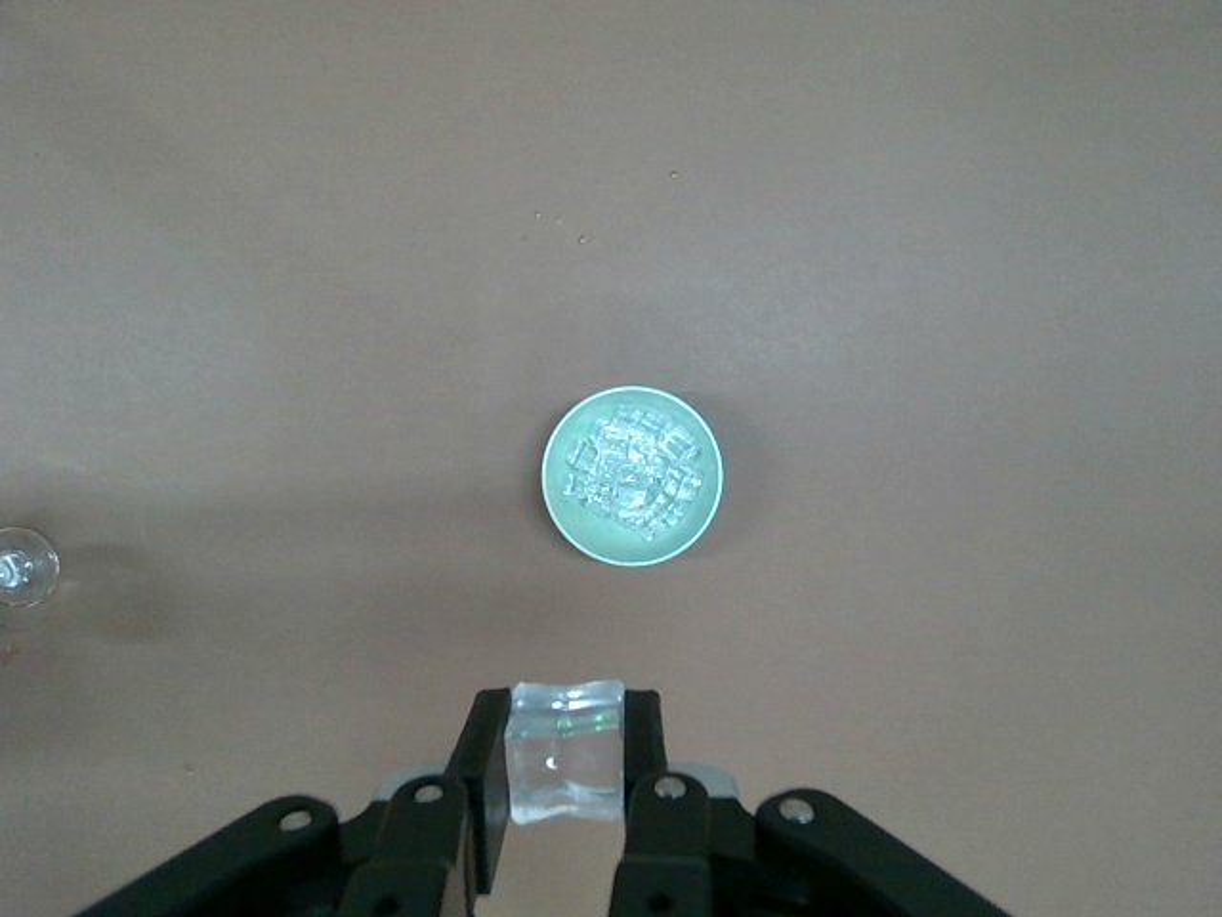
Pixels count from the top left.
[request] Looking at the picture, what's the actual width of the bowl, in centimetres?
[reply] Roughly 13.9 cm.
[request] From the camera, how far is the ice cube, in centimetres?
[reply] Roughly 14.5 cm.
[request] What depth does the camera see the bowl at, in centimetres?
[reply] Roughly 57.0 cm.
